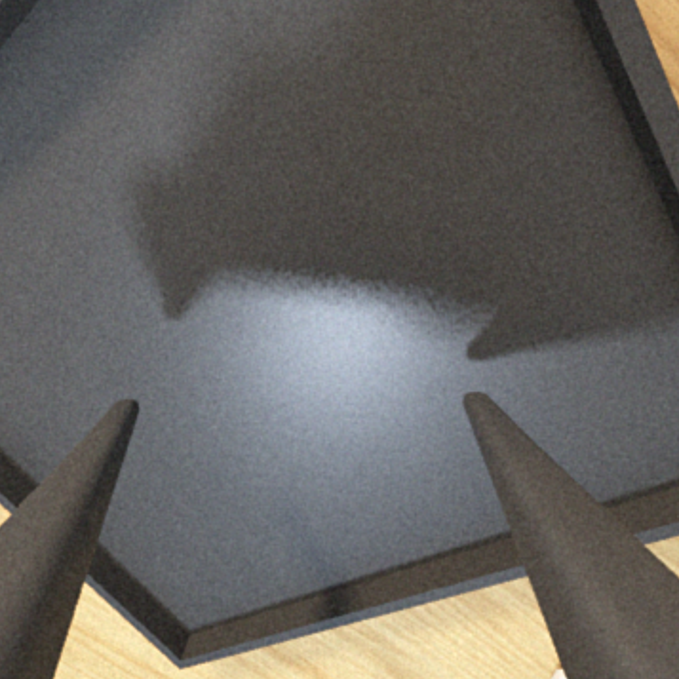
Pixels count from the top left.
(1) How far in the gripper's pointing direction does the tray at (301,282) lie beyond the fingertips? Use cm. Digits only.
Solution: 2.1
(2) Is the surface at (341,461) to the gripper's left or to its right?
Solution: right
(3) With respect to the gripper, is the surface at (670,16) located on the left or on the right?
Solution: right
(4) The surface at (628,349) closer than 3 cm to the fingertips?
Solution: No.
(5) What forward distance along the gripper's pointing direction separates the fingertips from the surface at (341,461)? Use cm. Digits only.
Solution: 1.2
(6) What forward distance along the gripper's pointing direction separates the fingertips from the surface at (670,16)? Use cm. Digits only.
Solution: 1.9
